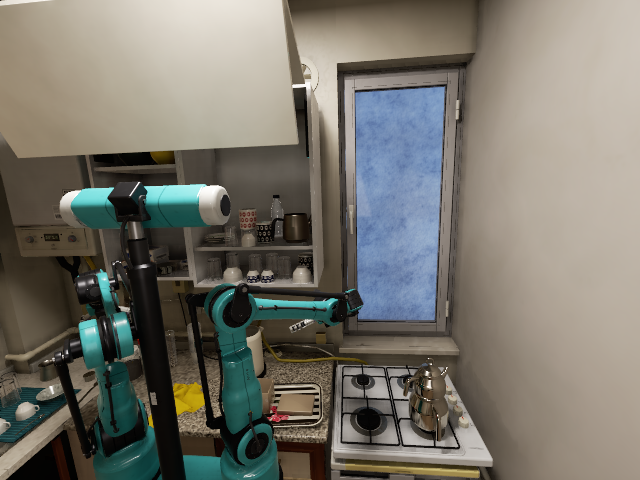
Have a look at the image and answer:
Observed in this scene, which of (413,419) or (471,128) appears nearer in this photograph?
(413,419)

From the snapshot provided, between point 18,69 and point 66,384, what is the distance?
0.889 metres

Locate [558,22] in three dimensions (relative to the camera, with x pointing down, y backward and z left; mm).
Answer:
(-601, -790, -659)

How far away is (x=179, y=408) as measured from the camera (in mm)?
1224

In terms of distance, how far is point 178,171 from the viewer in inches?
46.93

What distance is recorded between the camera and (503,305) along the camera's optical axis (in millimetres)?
1095

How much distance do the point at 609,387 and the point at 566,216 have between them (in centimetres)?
41.8

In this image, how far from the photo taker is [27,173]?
50.93 inches

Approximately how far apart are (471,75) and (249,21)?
110.7cm

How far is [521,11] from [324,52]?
770 millimetres

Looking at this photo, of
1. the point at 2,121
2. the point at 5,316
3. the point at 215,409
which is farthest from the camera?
the point at 5,316

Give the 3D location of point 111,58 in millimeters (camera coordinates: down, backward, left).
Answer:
(-496, -782, 570)

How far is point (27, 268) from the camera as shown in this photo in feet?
4.973

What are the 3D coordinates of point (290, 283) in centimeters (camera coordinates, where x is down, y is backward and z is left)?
(18.9, -124.6, 12.8)

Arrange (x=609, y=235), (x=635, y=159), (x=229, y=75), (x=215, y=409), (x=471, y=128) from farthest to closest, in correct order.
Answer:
(x=471, y=128)
(x=215, y=409)
(x=229, y=75)
(x=609, y=235)
(x=635, y=159)

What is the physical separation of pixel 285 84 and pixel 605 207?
33.05 inches

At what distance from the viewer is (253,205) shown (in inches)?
59.32

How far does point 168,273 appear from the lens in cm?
132.1

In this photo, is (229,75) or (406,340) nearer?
(229,75)

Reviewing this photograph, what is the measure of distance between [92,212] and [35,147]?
60.9 centimetres

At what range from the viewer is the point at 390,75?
142.8cm

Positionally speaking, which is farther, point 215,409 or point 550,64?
point 215,409

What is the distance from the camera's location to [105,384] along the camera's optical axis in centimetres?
63.7
